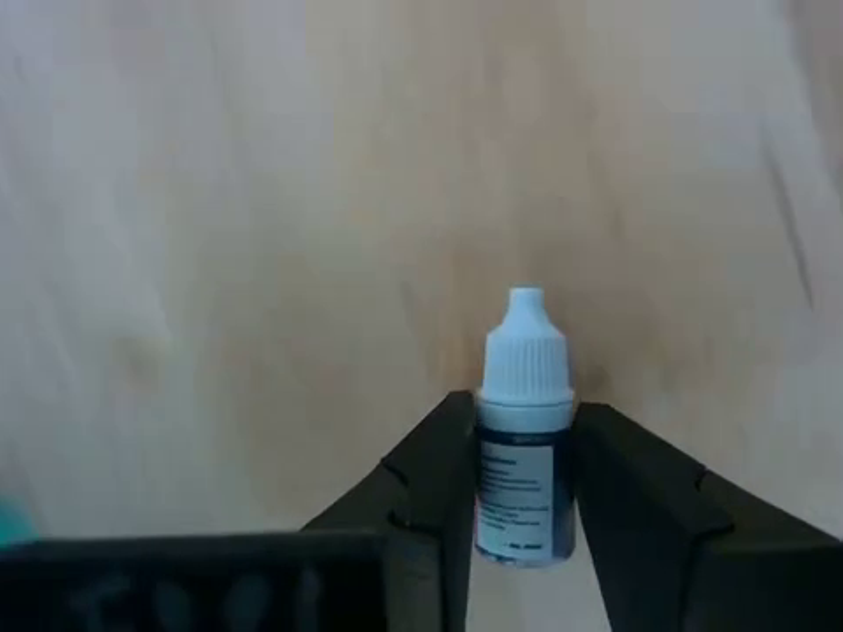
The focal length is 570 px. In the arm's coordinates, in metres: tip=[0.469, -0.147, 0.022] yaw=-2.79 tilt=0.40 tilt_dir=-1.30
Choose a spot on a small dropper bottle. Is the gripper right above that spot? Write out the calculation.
Small dropper bottle: at (524, 430)
Where the gripper would land: (531, 421)
Offset right in the picture ≈ -0.003 m
Offset up in the picture ≈ 0.000 m
Picture right, in the arm's axes = (cos(yaw), sin(yaw)) = (cos(-2.79), sin(-2.79)) = (-0.939, -0.344)
Picture up, in the arm's axes = (-sin(yaw), cos(yaw)) = (0.344, -0.939)
Move = offset right × picture right + offset up × picture up = -0.003 × (-0.939, -0.344) + 0.000 × (0.344, -0.939) = (0.003, 0.001) m
Target = tip + move = (0.469, -0.147) + (0.003, 0.001) = (0.472, -0.146) m
Length of the move = √(0.003² + 0.001²) = 0.003 m
Lined up (within 0.02 m)? 0.003 < 0.02, so yes
